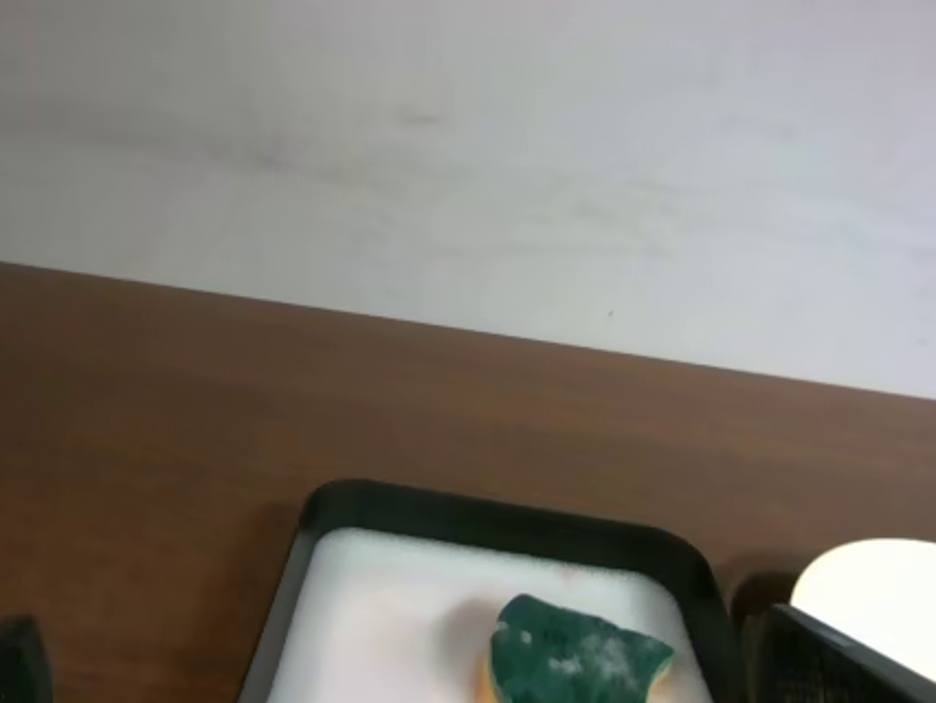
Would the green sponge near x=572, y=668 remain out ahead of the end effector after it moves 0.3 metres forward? No
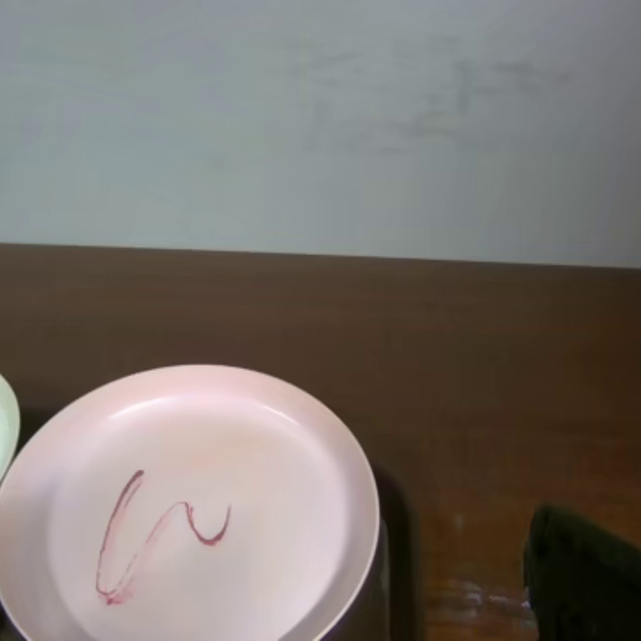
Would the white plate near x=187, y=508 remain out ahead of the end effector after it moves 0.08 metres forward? Yes
